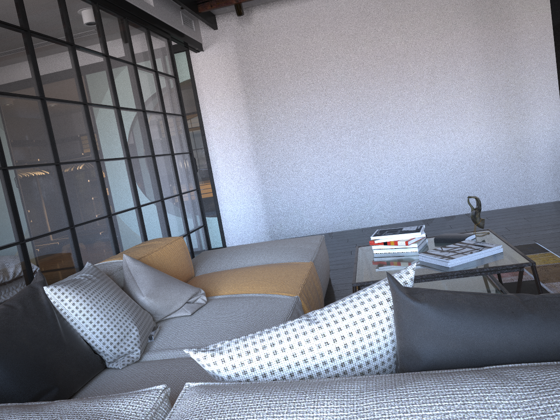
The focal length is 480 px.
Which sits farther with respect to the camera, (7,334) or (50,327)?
(50,327)

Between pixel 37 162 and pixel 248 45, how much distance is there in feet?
11.7

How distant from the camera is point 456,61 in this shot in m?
5.28

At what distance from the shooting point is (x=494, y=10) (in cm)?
514

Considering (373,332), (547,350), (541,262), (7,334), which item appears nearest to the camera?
(547,350)

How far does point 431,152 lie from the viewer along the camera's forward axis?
5.47m

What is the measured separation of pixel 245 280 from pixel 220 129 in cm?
364

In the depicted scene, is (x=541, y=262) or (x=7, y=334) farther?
(x=541, y=262)

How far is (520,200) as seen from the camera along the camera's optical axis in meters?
5.38

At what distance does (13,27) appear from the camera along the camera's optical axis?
2.60 m

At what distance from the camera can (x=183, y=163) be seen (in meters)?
4.68

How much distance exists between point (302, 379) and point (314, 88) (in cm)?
502

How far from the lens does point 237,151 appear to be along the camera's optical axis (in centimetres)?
586

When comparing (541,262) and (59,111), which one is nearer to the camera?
(59,111)

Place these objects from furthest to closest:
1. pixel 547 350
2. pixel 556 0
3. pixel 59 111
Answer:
pixel 556 0 → pixel 59 111 → pixel 547 350

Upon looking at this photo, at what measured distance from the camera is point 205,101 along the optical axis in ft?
19.1

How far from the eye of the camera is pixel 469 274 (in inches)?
81.7

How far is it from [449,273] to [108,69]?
110 inches

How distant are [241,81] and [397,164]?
2.06 metres

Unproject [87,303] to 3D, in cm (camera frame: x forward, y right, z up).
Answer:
(167, -66, -31)

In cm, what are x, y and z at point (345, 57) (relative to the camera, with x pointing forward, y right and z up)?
(547, 74, 176)

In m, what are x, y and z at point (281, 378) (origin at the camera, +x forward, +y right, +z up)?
(0.89, 0.00, -0.30)

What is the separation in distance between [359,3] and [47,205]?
4.14 m
